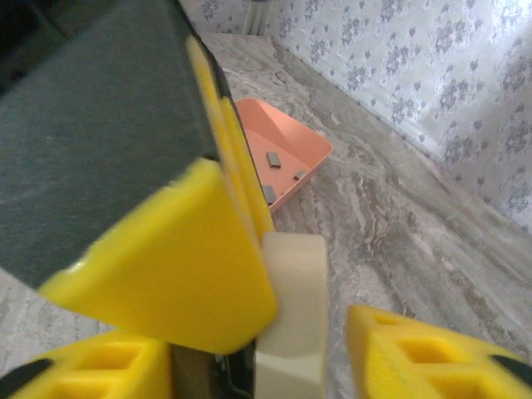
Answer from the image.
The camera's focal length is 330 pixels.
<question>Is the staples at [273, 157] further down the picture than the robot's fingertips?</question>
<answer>no</answer>
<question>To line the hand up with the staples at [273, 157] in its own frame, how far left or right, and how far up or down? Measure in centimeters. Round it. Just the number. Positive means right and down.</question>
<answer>1, 5</answer>
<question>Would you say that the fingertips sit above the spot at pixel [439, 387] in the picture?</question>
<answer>yes</answer>
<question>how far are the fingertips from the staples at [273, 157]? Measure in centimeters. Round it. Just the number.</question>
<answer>32</answer>
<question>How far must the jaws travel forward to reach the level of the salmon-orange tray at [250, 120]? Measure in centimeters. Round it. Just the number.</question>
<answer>36</answer>
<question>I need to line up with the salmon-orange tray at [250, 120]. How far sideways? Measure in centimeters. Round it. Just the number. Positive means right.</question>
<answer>-2</answer>
